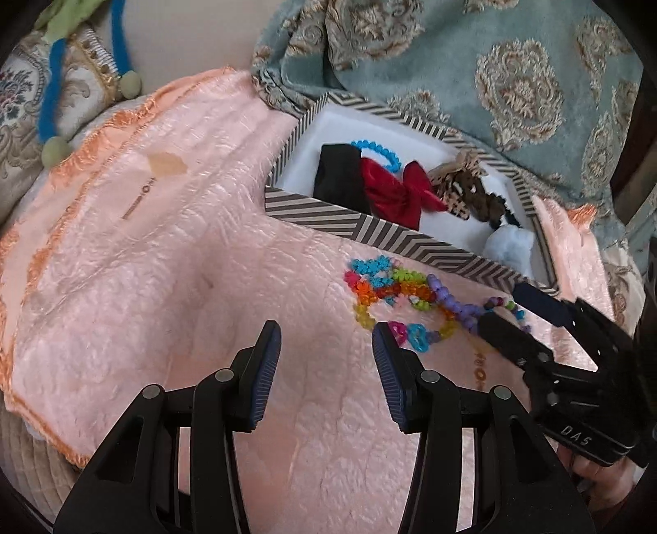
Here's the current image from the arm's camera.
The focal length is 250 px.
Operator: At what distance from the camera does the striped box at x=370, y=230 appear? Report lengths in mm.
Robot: 199 mm
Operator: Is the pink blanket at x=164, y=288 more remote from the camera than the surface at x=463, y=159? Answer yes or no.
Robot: no
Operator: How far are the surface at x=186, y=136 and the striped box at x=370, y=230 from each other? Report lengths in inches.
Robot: 10.4 in
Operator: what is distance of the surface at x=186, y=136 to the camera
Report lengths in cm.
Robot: 26.0 cm
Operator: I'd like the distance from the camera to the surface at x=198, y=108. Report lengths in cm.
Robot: 28.6 cm
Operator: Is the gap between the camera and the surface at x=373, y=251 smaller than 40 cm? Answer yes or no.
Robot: yes
